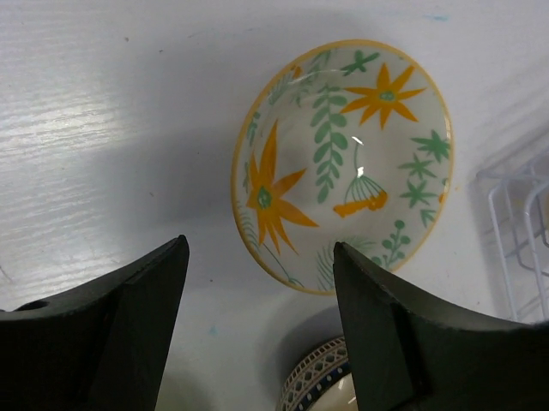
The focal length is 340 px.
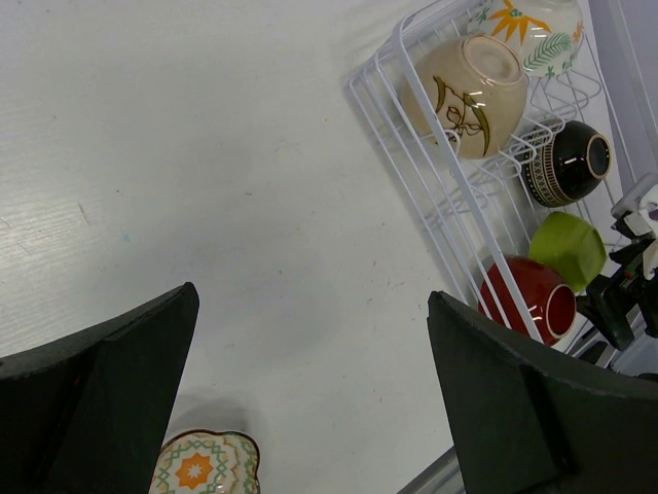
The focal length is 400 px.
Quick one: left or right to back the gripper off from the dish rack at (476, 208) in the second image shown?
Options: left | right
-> left
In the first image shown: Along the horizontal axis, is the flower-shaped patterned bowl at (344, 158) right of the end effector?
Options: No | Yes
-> Yes
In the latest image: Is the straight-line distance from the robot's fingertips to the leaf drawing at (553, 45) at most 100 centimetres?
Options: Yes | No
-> Yes
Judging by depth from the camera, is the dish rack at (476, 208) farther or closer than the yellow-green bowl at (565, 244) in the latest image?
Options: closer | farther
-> closer
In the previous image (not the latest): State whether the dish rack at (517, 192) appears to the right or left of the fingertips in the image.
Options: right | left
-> right
